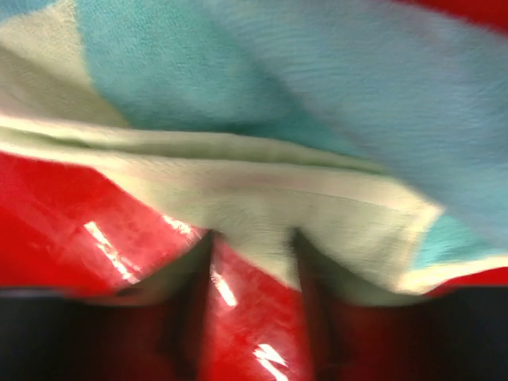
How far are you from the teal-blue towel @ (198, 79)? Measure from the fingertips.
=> 7.4 cm.
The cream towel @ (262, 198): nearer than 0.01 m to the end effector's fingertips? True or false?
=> False.
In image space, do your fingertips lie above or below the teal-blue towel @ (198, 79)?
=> Below.
